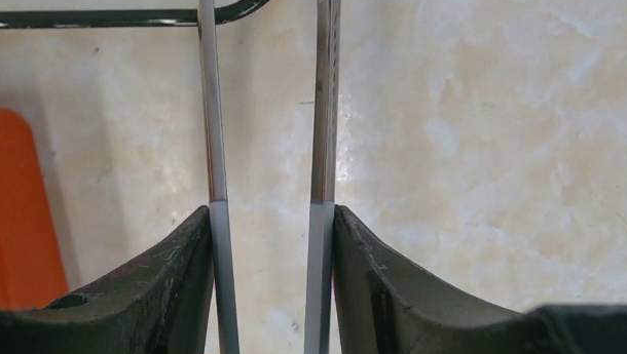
Operator: how far between pixel (298, 142) and pixel (452, 308)
Give it in cm.
Robot: Approx. 16.3 cm.
Operator: Is pixel (621, 89) nearer the camera than pixel (343, 229), or is it the reverse?
Robot: Pixel (343, 229).
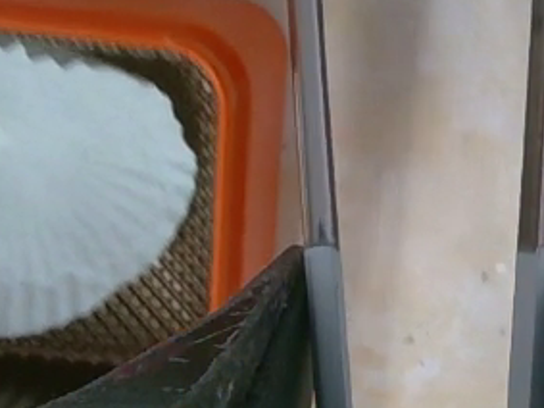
Operator: how far between pixel (0, 197) and pixel (222, 333)
Give it in cm.
Robot: Approx. 14.8 cm.
Operator: Is pixel (445, 153) nearer the camera than pixel (222, 333), or is it the reverse?
Robot: Pixel (222, 333).
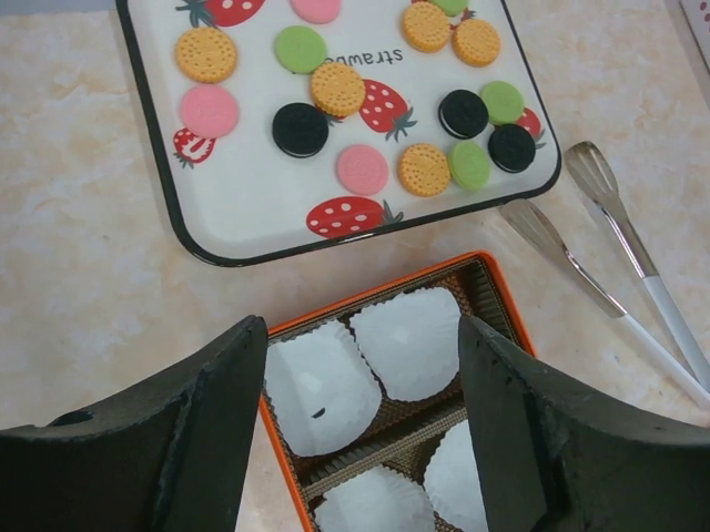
Operator: how far between pixel (263, 41) and pixel (180, 353)
Give it in cm.
Robot: Approx. 26.6 cm.
Operator: Is pixel (180, 353) nearer the camera than pixel (537, 161), or is it the reverse?
Robot: Pixel (180, 353).
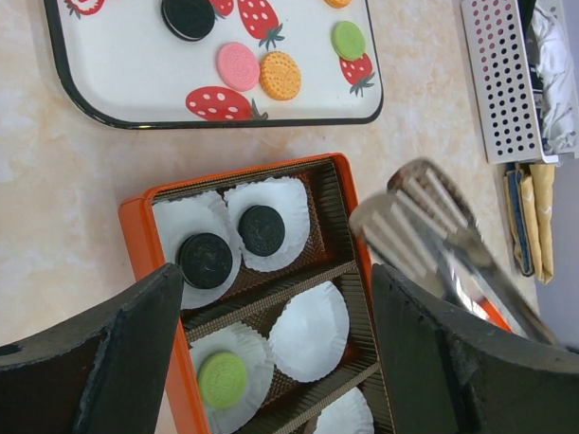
Operator: how far between pixel (447, 102) and pixel (460, 114)
Give it in cm.
Robot: Approx. 3.7 cm.
Operator: Is pixel (203, 53) nearer the camera than pixel (447, 102), or is it the reverse?
Robot: Pixel (203, 53).
